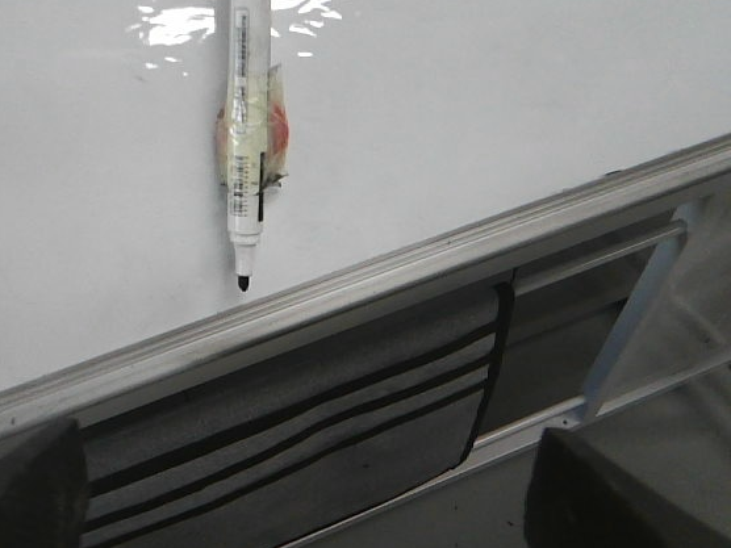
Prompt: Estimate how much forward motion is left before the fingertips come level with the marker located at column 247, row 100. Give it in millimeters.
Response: 157 millimeters or so.

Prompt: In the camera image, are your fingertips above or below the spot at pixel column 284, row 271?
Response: In the camera image, the fingertips are below the spot at pixel column 284, row 271.

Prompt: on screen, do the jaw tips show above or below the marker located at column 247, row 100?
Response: The jaw tips appear below the marker located at column 247, row 100 in the frame.

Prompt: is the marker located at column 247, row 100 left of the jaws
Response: yes

